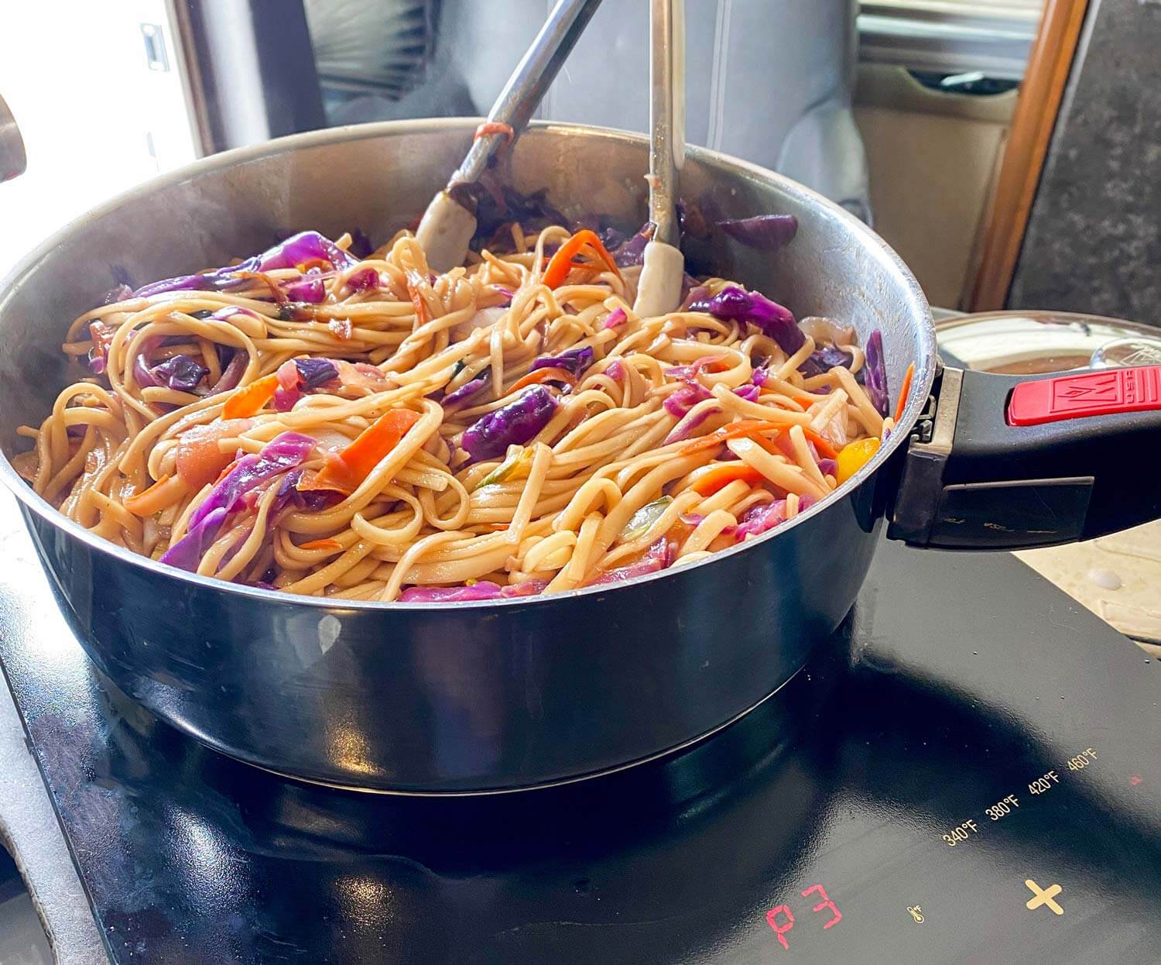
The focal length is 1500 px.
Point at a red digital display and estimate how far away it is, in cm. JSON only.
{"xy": [787, 916], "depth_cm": 40.5}
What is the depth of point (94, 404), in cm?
52.4
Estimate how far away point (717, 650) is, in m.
0.398
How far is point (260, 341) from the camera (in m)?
0.546
